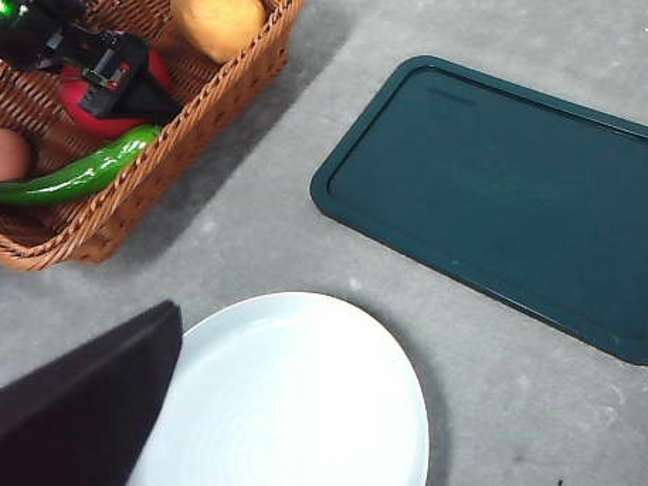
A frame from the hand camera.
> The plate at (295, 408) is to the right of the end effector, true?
no
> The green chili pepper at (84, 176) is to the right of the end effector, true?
no
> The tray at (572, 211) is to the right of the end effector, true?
yes
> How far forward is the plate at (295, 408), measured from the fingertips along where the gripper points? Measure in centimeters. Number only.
19.9
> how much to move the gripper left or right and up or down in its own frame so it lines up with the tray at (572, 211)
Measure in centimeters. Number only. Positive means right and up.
(10.5, -11.2)
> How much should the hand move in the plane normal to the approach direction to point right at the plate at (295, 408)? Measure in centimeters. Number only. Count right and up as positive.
(-7.2, -20.0)
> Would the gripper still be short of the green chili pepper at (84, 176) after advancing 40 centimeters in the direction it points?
no
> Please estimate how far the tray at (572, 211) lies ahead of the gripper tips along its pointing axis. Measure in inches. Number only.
11.3
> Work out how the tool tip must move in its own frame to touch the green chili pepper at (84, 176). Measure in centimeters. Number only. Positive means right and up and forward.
(-24.3, -10.5, 33.3)
